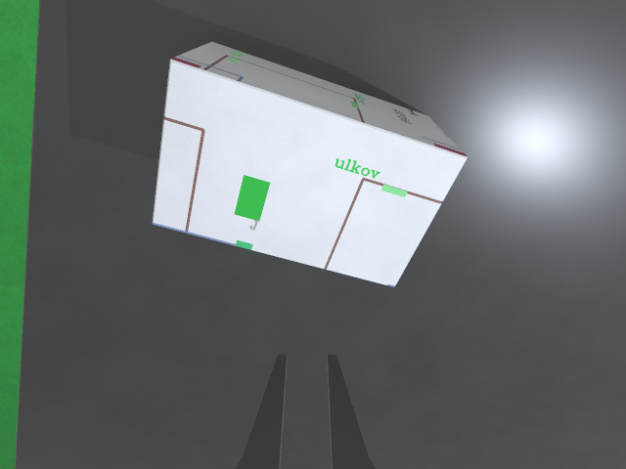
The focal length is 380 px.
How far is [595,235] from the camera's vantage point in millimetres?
308

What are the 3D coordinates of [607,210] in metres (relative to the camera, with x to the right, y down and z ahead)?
(0.230, -0.019, 0.296)

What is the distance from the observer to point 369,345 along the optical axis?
378 millimetres

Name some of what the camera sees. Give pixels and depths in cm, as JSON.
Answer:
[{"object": "box", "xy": [297, 165], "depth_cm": 19.2}]

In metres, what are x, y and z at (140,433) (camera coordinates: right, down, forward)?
(-0.211, 0.243, 0.462)

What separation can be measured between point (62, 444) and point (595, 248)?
62.6 cm

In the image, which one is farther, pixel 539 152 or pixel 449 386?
pixel 449 386

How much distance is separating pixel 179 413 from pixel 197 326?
0.147 m

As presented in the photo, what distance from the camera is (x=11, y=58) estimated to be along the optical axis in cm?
109.2

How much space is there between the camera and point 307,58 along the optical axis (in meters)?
0.240

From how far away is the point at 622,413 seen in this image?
1.428 feet

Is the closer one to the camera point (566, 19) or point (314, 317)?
point (566, 19)

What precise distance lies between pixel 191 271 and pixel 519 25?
0.298 meters

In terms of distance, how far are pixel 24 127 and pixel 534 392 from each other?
1.486 metres

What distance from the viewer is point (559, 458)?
487mm

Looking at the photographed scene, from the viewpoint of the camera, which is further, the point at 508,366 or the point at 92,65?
the point at 508,366

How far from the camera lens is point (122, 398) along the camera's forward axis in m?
0.426

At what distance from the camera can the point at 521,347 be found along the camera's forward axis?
0.378 m
